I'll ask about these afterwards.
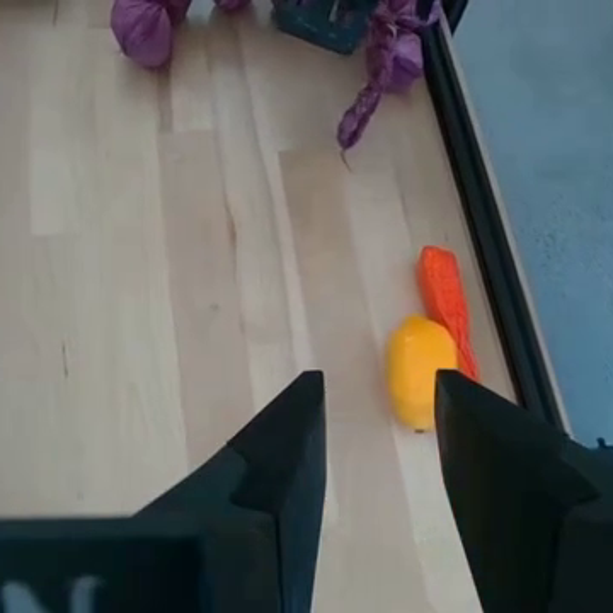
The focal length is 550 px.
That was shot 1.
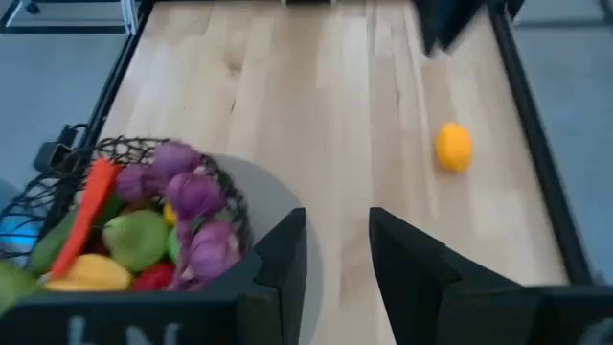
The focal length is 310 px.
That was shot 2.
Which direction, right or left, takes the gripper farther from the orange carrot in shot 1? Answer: left
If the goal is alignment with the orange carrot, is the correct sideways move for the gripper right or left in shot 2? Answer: left
